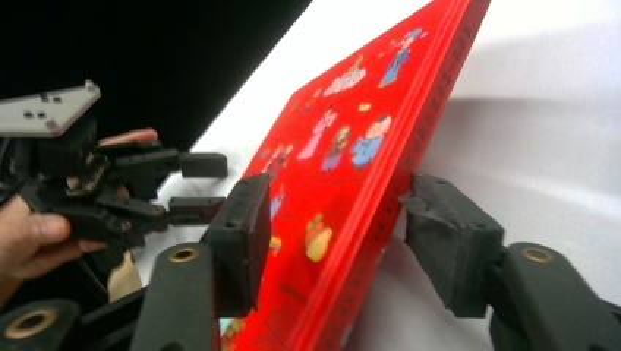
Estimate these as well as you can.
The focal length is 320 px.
(1) Is the spot at pixel (445, 16) less than 5cm out from the lens?
Solution: no
(2) Depth of the spot at pixel (150, 25) minus depth of the spot at pixel (590, 225)? Answer in a sentence.
Solution: Depth-wise, the spot at pixel (150, 25) exceeds the spot at pixel (590, 225) by 61.0cm.
(3) Let me know the depth of the spot at pixel (216, 135). Answer in a sentence.
Solution: Looking through the camera, the spot at pixel (216, 135) is about 36.2cm away.
(4) Say whether the spot at pixel (419, 120) is located less than 20cm from the camera that shot this.
Solution: yes
(5) Could you estimate how far the spot at pixel (41, 259) is from the camera? Answer in a sentence.
Solution: From the viewpoint of this photo, the spot at pixel (41, 259) is 25.0cm away.
(6) I'm checking: the spot at pixel (576, 41) further than 7cm from the camera?
Solution: yes
